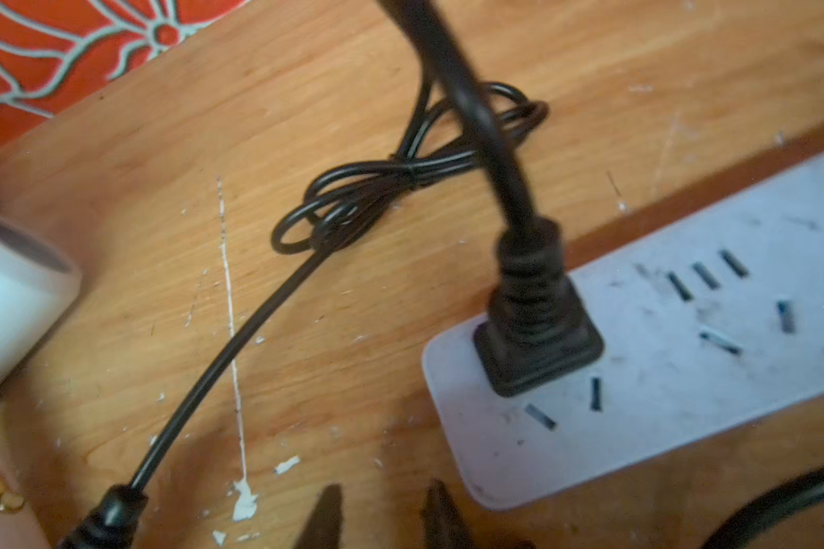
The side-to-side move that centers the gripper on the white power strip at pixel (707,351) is 7.4 centimetres to the right.
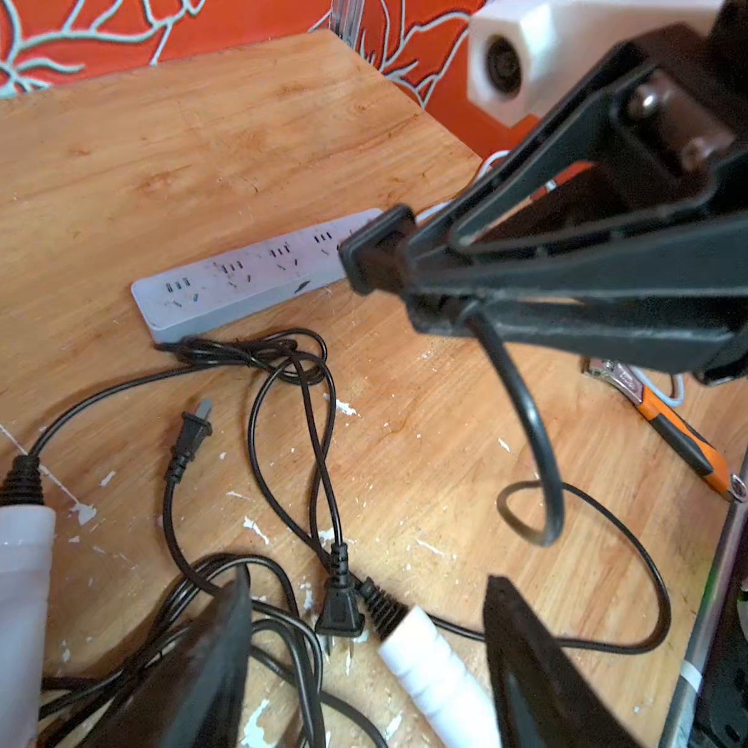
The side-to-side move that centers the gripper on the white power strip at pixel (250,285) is 8.9 centimetres to the left.
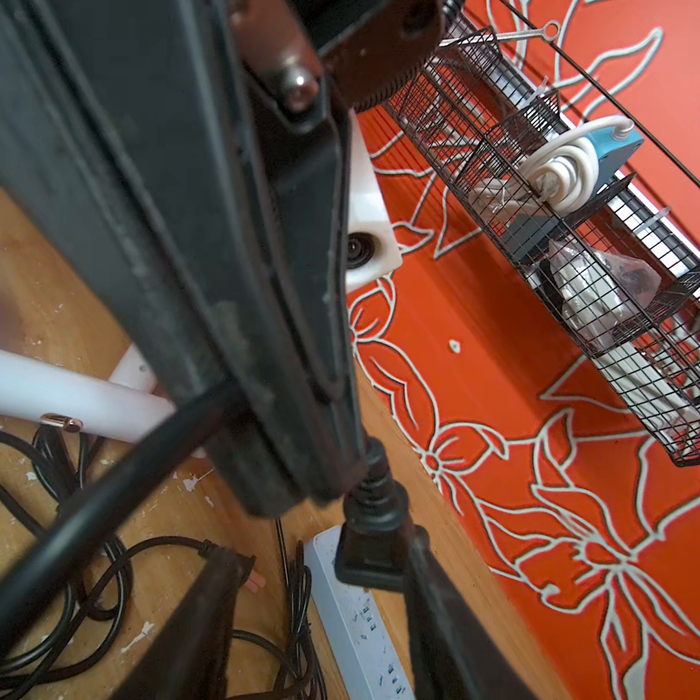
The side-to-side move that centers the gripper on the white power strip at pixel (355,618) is 2.6 centimetres to the right.
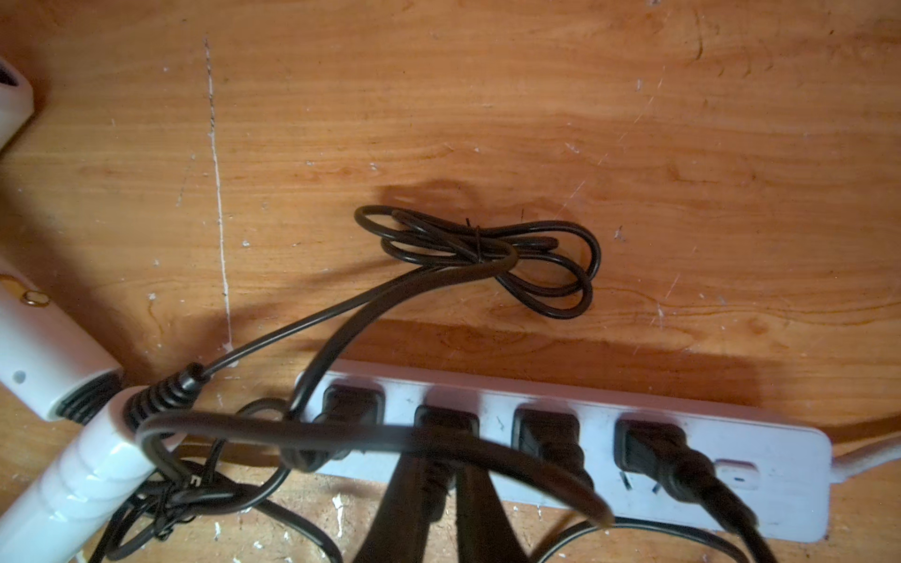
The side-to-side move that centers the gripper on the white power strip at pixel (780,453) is 13.9 centimetres to the right.
